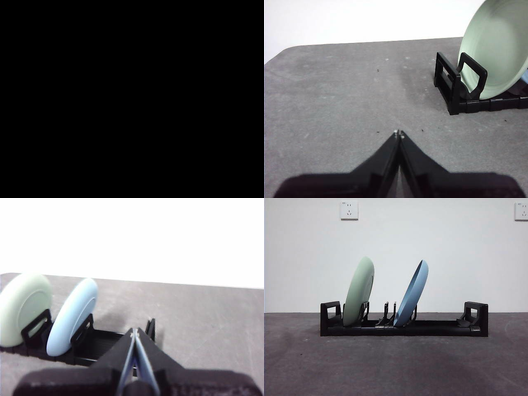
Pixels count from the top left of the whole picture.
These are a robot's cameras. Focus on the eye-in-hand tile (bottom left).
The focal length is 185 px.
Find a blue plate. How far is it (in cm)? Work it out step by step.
Position in the image: (72, 317)
Opposite edges: (48, 355), (94, 281)
Span in the image = √((94 - 48)² + (355 - 281)²) = 87 px
Real span ≈ 18.5 cm
Depth = focal length × real span / span in the image = 185 × 18.5 / 87 = 39.3 cm
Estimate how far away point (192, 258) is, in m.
0.77
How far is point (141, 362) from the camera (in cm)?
9.7
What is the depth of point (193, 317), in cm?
59.1
